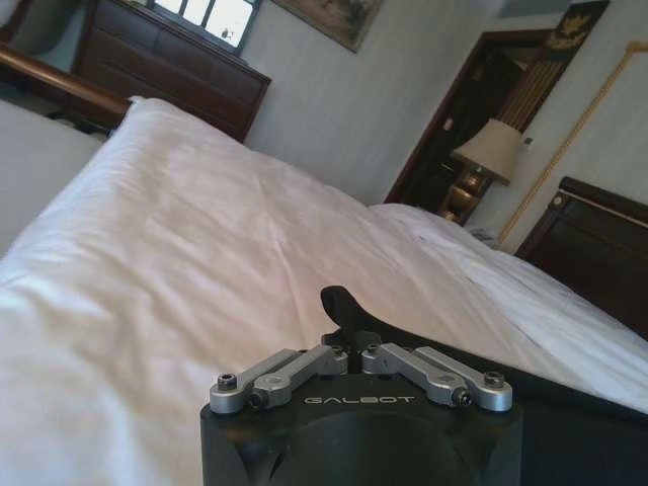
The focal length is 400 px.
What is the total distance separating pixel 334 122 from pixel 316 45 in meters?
0.631

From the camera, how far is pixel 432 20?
3.358 metres

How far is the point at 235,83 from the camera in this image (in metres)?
2.724

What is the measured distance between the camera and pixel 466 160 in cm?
254.1

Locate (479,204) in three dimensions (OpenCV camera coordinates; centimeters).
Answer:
(108.6, -31.5, 283.6)

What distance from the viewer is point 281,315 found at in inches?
19.94

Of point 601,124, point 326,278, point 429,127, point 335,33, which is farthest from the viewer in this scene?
point 429,127

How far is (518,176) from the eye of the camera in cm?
261.6

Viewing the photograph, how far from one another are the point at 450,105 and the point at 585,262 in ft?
6.855

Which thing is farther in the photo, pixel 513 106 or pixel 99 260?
pixel 513 106

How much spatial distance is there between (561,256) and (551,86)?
47.91 inches

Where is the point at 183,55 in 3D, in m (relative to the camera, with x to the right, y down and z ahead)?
(-0.922, -1.250, 2.566)

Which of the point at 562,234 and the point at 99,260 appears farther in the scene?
the point at 562,234

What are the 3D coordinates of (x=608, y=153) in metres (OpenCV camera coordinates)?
(1.522, -0.514, 2.146)

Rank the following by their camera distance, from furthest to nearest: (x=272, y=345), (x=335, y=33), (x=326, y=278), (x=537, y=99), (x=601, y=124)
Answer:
1. (x=335, y=33)
2. (x=537, y=99)
3. (x=601, y=124)
4. (x=326, y=278)
5. (x=272, y=345)

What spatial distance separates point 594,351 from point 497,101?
3.051 meters

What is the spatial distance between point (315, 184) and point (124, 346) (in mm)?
1135

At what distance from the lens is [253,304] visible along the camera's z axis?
50.0cm

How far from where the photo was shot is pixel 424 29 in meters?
3.374

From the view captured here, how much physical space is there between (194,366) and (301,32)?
330.8 cm

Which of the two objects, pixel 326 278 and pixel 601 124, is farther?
pixel 601 124

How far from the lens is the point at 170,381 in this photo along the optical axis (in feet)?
1.079

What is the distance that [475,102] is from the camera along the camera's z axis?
3589mm
